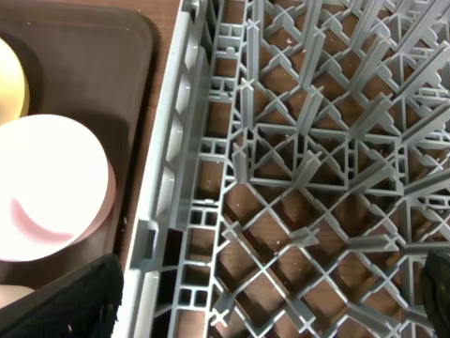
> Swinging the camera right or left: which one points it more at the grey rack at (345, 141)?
right
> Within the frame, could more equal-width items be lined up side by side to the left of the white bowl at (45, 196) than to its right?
no
